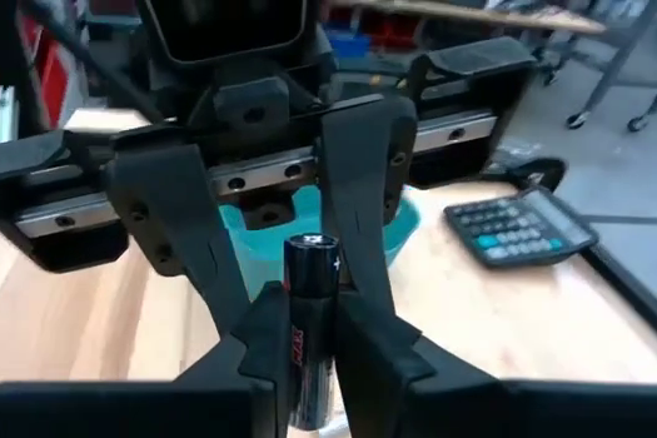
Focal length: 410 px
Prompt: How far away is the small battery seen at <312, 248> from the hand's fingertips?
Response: About 22 mm.

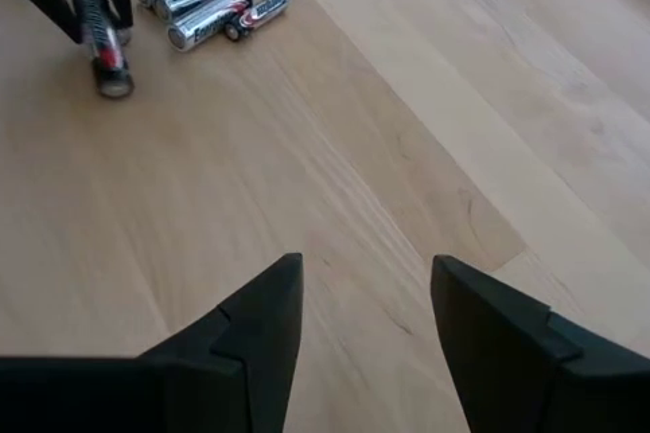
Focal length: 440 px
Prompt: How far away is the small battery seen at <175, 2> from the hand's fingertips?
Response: About 171 mm.

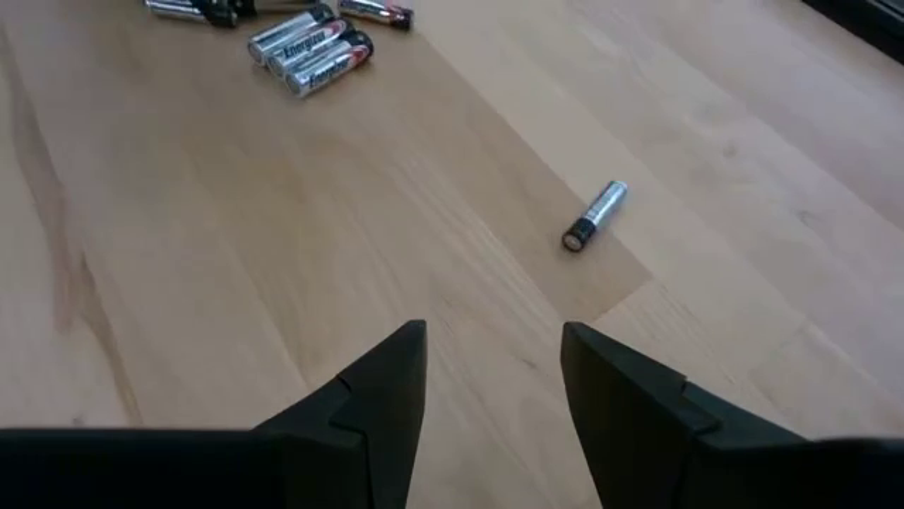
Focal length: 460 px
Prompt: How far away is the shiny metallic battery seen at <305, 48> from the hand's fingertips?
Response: About 191 mm.

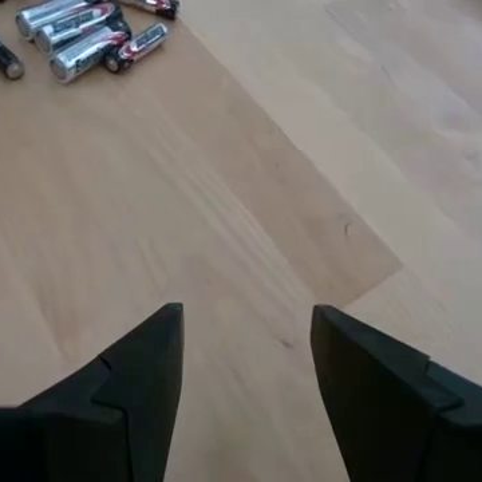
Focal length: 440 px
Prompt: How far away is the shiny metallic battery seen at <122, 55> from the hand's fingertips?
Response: About 167 mm.

